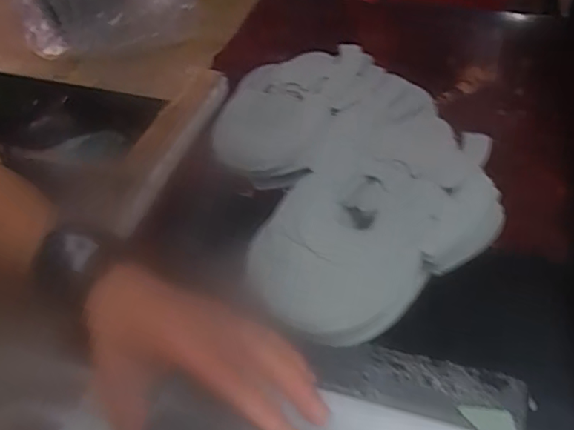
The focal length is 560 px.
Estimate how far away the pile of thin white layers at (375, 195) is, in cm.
47.3
